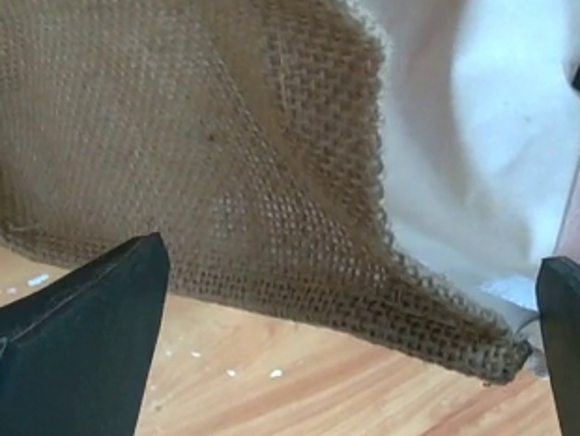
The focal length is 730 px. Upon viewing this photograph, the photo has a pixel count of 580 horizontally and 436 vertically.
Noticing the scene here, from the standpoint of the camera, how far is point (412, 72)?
31.4 centimetres

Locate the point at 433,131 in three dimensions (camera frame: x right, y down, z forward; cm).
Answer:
(6.0, -3.6, 30.3)

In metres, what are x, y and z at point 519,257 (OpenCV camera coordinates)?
(0.088, 0.015, 0.275)

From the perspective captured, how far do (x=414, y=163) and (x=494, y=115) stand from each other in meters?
0.04

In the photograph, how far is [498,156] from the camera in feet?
0.93

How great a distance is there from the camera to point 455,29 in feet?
0.97

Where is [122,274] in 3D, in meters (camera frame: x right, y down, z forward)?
(-0.028, 0.009, 0.126)

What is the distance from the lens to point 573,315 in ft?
0.38

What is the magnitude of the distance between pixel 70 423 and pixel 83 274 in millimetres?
28

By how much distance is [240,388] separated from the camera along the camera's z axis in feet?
1.16

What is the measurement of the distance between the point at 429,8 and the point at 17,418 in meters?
0.27

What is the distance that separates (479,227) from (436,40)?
8.2 centimetres

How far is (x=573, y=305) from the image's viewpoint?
0.12m

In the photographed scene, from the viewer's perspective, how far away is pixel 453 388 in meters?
0.45

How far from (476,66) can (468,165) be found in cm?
4.0

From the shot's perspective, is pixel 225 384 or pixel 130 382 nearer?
pixel 130 382

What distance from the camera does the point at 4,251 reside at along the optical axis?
294mm

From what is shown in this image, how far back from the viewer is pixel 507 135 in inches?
11.06

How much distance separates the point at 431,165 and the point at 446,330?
18.7cm
